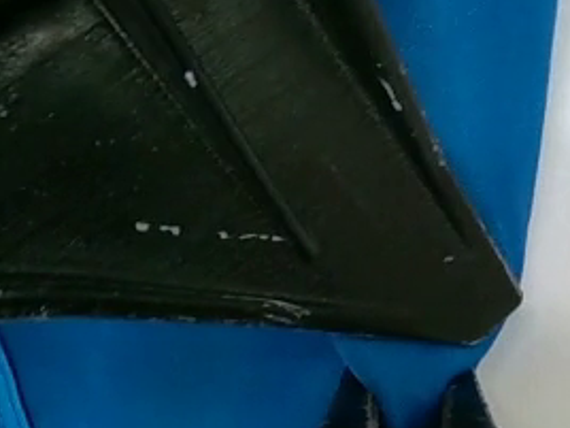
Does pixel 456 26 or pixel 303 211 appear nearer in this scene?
pixel 303 211

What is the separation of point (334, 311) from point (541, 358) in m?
0.050

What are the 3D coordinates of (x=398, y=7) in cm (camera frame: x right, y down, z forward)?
(2.1, -3.7, 15.3)

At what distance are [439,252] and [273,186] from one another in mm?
28

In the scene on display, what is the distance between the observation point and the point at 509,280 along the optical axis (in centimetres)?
12.5

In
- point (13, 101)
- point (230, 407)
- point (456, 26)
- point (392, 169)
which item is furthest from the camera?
point (230, 407)

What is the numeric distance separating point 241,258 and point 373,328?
0.076ft

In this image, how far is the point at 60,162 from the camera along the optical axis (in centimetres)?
9.7

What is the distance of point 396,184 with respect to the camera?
116mm

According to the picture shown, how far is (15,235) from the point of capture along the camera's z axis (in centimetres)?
9.6

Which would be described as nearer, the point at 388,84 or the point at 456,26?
the point at 388,84

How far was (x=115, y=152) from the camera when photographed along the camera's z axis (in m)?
0.099

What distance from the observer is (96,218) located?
0.100 meters

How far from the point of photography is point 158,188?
0.102 metres

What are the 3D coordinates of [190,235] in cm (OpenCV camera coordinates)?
(-1.1, 0.3, 10.5)

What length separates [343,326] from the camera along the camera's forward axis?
0.385 feet

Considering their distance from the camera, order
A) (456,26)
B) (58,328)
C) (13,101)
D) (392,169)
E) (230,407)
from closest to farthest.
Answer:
1. (13,101)
2. (392,169)
3. (456,26)
4. (230,407)
5. (58,328)

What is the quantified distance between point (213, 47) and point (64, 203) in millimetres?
24

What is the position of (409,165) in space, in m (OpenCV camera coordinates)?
(0.017, -0.007, 0.116)

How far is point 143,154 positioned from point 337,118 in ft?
0.083

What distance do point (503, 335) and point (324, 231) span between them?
0.053 m

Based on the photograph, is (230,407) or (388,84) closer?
(388,84)

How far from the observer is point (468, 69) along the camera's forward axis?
0.489ft
